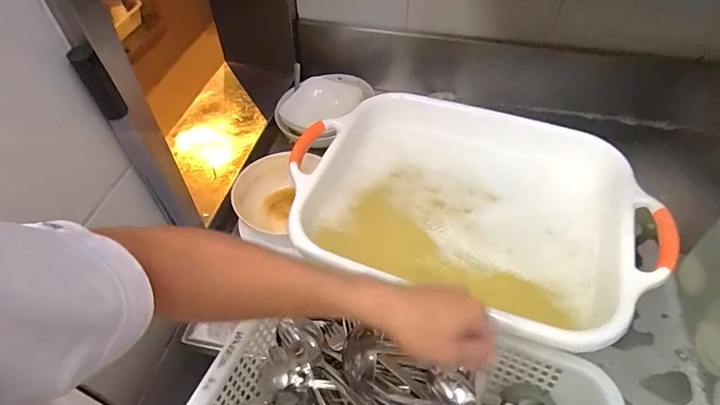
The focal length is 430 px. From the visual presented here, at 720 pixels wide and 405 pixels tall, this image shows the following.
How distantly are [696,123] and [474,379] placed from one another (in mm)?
771

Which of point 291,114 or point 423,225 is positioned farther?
point 291,114

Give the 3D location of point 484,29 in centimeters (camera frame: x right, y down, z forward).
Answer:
(25.6, -35.7, 88.5)

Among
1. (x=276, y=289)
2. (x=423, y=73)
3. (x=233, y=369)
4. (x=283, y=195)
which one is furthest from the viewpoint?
(x=423, y=73)

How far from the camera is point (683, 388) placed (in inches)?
23.26

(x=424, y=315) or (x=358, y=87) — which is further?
(x=358, y=87)

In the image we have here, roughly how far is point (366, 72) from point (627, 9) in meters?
0.517

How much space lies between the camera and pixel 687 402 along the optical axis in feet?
1.901

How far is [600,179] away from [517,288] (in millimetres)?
202

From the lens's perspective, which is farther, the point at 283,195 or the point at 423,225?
the point at 283,195

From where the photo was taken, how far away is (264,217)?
75.6 cm

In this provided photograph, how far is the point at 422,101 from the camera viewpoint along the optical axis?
2.299ft

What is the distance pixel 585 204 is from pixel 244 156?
582 millimetres

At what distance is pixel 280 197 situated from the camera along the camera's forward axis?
782 mm

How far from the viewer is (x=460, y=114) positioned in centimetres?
69.8

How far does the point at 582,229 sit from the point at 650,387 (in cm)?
24.1

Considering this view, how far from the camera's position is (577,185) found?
2.013 feet

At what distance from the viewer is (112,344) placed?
24.8cm

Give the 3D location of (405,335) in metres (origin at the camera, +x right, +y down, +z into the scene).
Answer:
(0.041, 0.121, 0.387)

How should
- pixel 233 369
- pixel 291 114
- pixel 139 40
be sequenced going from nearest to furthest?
pixel 233 369 → pixel 291 114 → pixel 139 40

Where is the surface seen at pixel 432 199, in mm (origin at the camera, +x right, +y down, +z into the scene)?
(112, -5, 658)

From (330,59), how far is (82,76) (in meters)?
0.584

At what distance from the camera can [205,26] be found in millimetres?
2281
